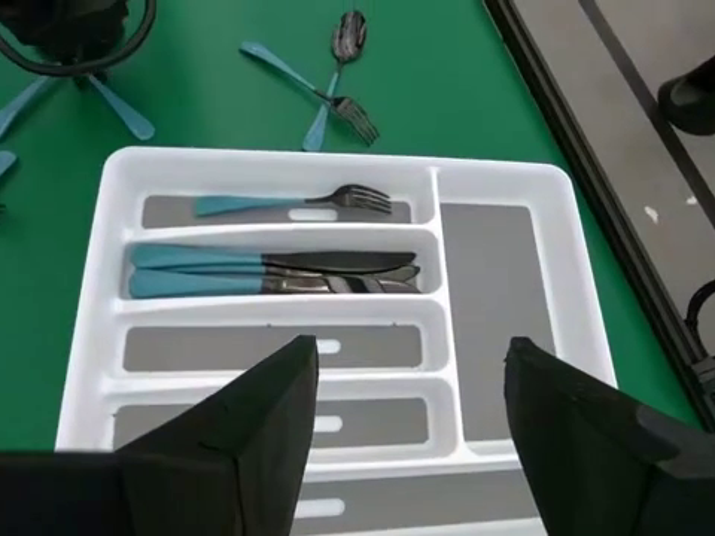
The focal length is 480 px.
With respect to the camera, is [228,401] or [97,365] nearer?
[228,401]

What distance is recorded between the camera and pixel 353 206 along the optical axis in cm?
41.7

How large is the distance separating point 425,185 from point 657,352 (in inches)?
10.10

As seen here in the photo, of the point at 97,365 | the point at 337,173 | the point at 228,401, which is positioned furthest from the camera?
the point at 337,173

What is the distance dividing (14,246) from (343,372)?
0.919 ft

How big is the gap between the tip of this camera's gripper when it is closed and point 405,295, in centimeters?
26.4

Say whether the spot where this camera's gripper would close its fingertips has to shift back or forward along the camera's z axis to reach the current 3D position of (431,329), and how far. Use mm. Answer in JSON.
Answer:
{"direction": "forward", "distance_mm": 275}

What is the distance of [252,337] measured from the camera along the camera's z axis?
378mm

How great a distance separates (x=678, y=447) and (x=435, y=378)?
303mm

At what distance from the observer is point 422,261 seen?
15.88 inches

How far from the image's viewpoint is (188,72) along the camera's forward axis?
466 mm

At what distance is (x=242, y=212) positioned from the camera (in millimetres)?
412

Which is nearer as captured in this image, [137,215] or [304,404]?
[304,404]

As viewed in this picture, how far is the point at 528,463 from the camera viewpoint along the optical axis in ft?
0.30

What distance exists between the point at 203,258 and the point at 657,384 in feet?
1.31

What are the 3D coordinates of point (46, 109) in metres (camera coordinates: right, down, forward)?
(-0.276, -0.141, 0.430)

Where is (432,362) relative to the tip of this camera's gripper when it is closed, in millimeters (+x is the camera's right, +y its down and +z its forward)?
(47, 55, 268)

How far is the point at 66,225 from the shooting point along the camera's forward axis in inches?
15.58

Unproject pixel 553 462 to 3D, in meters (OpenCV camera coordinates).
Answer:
(0.033, 0.033, 0.081)

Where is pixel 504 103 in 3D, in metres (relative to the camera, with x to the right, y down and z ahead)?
(0.155, -0.174, 0.505)

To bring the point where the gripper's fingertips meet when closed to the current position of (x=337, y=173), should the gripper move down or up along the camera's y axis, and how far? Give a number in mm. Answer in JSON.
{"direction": "up", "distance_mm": 99}

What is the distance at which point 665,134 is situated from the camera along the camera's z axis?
1.69 meters

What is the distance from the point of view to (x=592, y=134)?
1.64 meters

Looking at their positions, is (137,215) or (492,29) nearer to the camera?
(137,215)

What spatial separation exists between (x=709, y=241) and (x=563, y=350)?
1510mm

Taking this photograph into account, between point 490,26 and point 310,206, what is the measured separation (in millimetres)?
318

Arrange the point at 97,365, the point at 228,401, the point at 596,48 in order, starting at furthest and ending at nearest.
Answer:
the point at 596,48
the point at 97,365
the point at 228,401
